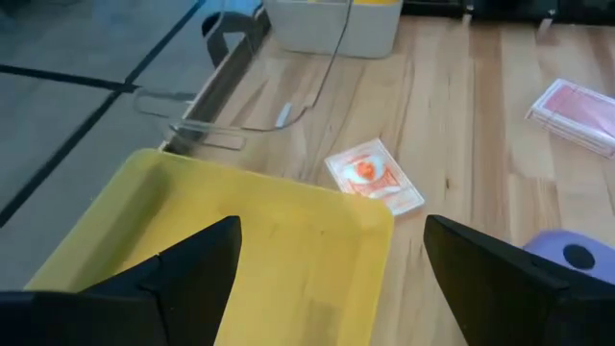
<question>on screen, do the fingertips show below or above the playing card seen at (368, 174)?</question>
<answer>below</answer>
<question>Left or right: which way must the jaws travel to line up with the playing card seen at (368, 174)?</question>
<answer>right</answer>
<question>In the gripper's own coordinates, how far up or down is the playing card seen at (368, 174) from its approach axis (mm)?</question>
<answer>51 down</answer>
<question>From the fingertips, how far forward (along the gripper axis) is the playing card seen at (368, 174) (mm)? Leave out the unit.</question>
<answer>201</answer>
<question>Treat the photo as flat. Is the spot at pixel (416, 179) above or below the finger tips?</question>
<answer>above</answer>
